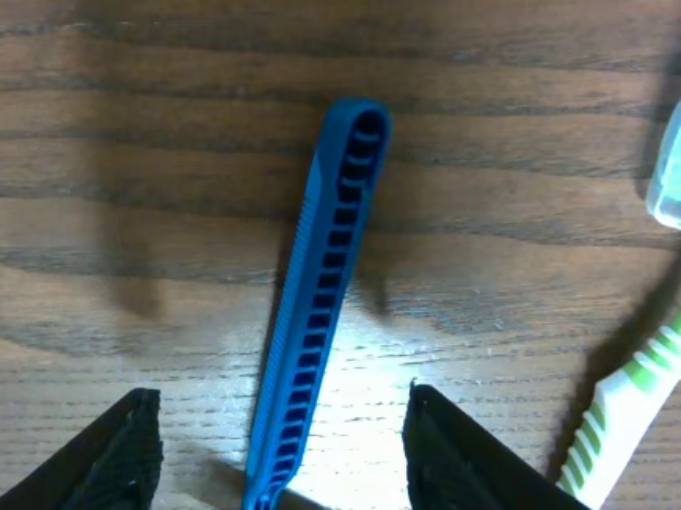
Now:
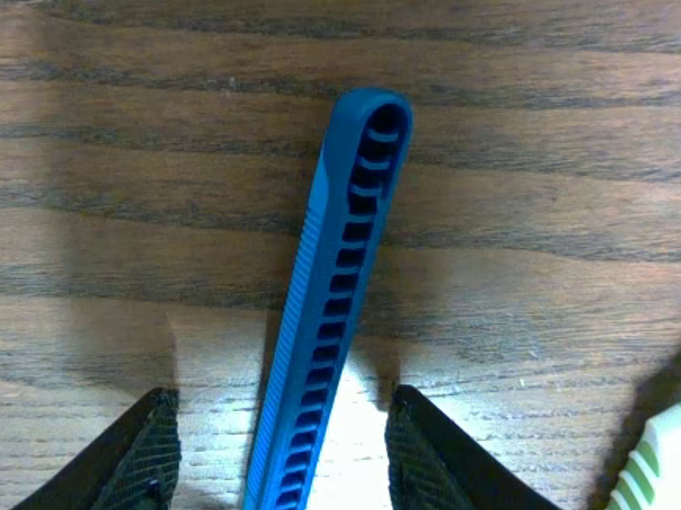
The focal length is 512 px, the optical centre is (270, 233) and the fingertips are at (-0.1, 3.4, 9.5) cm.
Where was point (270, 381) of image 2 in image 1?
[272, 347]
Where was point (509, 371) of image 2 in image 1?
[477, 341]
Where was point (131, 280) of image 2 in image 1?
[152, 260]
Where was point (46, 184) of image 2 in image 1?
[82, 177]
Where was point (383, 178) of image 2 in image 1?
[367, 171]
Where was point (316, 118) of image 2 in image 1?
[311, 123]
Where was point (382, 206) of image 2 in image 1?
[366, 195]
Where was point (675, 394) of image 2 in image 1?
[619, 360]
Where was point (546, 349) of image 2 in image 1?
[510, 321]
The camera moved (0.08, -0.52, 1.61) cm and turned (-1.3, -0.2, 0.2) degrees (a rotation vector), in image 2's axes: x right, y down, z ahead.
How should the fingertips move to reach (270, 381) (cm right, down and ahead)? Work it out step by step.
Same point in image 1: (272, 347)
Lens distortion: small
Corrected for the turn = (272, 347) rotated by (1.3, 0.2, -0.2) degrees = (274, 335)
Parallax in y = 335 - 381 = -46 px
Pixels from centre = 335 - 233 = 102 px
Depth = (focal length * move down - pixels from centre * move ahead) / parallax = (512 * (-0.52) - 102 * 1.61) / (-46) = (-266.24 - 164.22) / (-46) = -430.46 / (-46) = 9.4 cm
Right of the camera = (x - centre x) * depth / focal length = (270 - 270) * 9.4 / 512 = 0.0 cm
Down from the camera = (y - centre y) * depth / focal length = (381 - 233) * 9.4 / 512 = 2.7 cm
From the fingertips = (right, down, depth) - fingertips = (0.0, 2.7, 9.4) - (-0.1, 3.4, 9.5) = (0.1, -0.7, -0.1) cm
Between the fingers? yes
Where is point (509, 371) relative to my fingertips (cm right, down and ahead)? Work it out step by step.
Same point in image 1: (477, 341)
Lens distortion: small
Corrected for the turn = (477, 341) rotated by (1.3, 0.2, -0.2) degrees = (479, 328)
Parallax in y = 328 - 371 = -43 px
Pixels from centre = 328 - 233 = 95 px
Depth = (focal length * move down - pixels from centre * move ahead) / parallax = (512 * (-0.52) - 95 * 1.61) / (-43) = (-266.24 - 152.95) / (-43) = -419.19 / (-43) = 9.7 cm
Right of the camera = (x - centre x) * depth / focal length = (509 - 270) * 9.7 / 512 = 4.5 cm
Down from the camera = (y - centre y) * depth / focal length = (371 - 233) * 9.7 / 512 = 2.6 cm
From the fingertips = (right, down, depth) - fingertips = (4.5, 2.6, 9.7) - (-0.1, 3.4, 9.5) = (4.6, -0.8, 0.2) cm
Between the fingers? maybe
